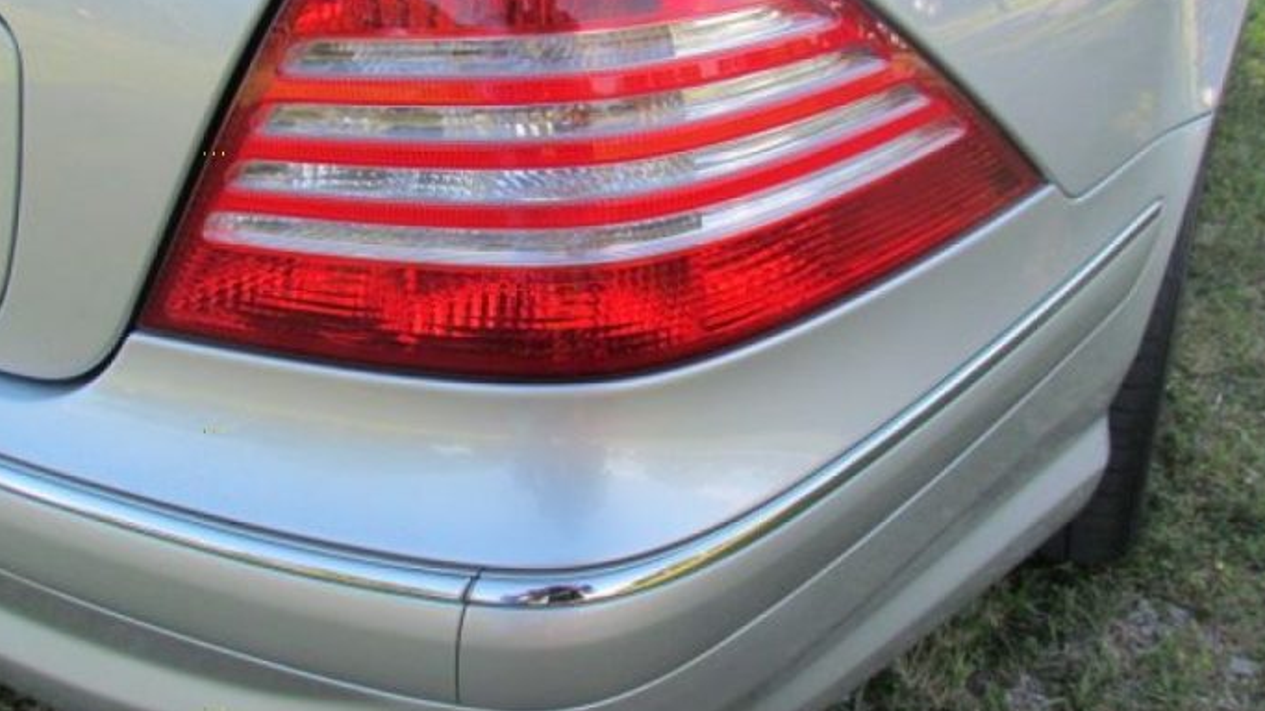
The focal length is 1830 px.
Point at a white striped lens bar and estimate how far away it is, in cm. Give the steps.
Location: (576, 239)
Edge pixels: (210, 239), (960, 134)
Span in pixels = sqrt((960 - 210)^2 + (239 - 134)^2) = 757 px
Real span ≈ 39.1 cm
Depth = focal length * real span / span in pixels = 1830 * 39.1 / 757 = 94.5 cm
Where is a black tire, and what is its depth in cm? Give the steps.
Location: (1132, 430)
Edge pixels: (1088, 563), (1199, 174)
Span in pixels = sqrt((1199 - 1088)^2 + (563 - 174)^2) = 405 px
Real span ≈ 33.8 cm
Depth = focal length * real span / span in pixels = 1830 * 33.8 / 405 = 152.7 cm
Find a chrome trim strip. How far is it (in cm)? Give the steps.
Location: (801, 491)
Edge pixels: (467, 602), (1156, 213)
Span in pixels = sqrt((1156 - 467)^2 + (602 - 213)^2) = 791 px
Real span ≈ 40.8 cm
Depth = focal length * real span / span in pixels = 1830 * 40.8 / 791 = 94.4 cm
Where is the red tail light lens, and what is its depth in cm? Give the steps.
Location: (560, 136)
Edge pixels: (212, 150), (975, 113)
Span in pixels = sqrt((975 - 212)^2 + (150 - 113)^2) = 764 px
Real span ≈ 39.0 cm
Depth = focal length * real span / span in pixels = 1830 * 39.0 / 764 = 93.4 cm
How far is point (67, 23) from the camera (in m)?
0.964
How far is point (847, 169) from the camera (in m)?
0.988
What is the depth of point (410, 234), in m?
0.940
